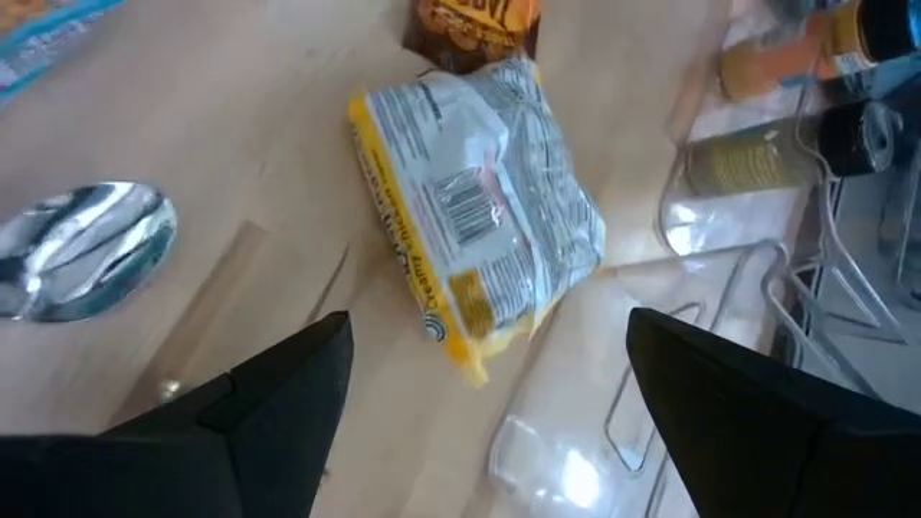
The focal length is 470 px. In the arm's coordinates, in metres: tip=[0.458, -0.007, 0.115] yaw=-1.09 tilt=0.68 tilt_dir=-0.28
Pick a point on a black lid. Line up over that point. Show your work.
Black lid: at (858, 124)
Going straight down, the gripper lands at: (351, 322)
Offset right in the picture ≈ 0.255 m
Offset up in the picture ≈ 0.111 m
Picture right, in the arm's axes = (cos(yaw), sin(yaw)) = (cos(-1.09), sin(-1.09)) = (0.462, -0.887)
Picture up, in the arm's axes = (-sin(yaw), cos(yaw)) = (0.887, 0.462)
Move = offset right · picture right + offset up · picture up = 0.255 · (0.462, -0.887) + 0.111 · (0.887, 0.462) = (0.216, -0.175) m
Goal = tip + move = (0.458, -0.007) + (0.216, -0.175) = (0.674, -0.182) m
Distance to move = √(0.216² + (-0.175)²) = 0.278 m
Lined up to begin with (within 0.02 m)? 0.278 ≥ 0.02, so no
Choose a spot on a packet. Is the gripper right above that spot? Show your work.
Packet: at (491, 216)
Going straight down, the gripper lands at: (351, 322)
Offset right in the picture ≈ 0.048 m
Offset up in the picture ≈ 0.046 m
Picture right, in the arm's axes = (cos(yaw), sin(yaw)) = (cos(-1.09), sin(-1.09)) = (0.462, -0.887)
Picture up, in the arm's axes = (-sin(yaw), cos(yaw)) = (0.887, 0.462)
Move = offset right · picture right + offset up · picture up = 0.048 · (0.462, -0.887) + 0.046 · (0.887, 0.462) = (0.063, -0.021) m
Goal = tip + move = (0.458, -0.007) + (0.063, -0.021) = (0.521, -0.028) m
Distance to move = √(0.063² + (-0.021)²) = 0.066 m
Lined up (within 0.02 m)? 0.066 ≥ 0.02, so no
